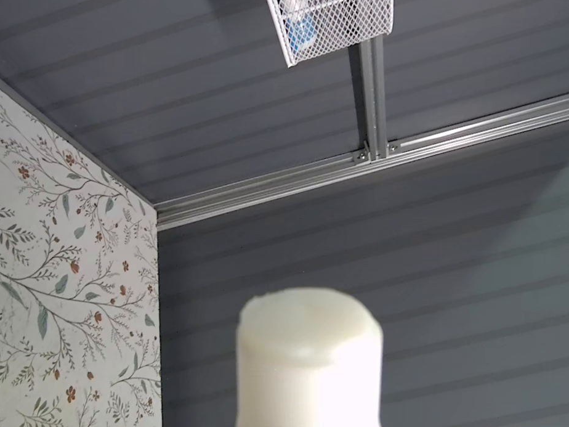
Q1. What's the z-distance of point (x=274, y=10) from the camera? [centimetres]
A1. 35.8 centimetres

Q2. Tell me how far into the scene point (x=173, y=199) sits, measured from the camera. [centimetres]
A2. 85.9 centimetres

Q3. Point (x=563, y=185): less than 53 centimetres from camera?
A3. nope

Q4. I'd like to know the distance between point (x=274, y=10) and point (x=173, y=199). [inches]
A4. 22.2 inches

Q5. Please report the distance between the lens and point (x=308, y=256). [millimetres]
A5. 768 millimetres

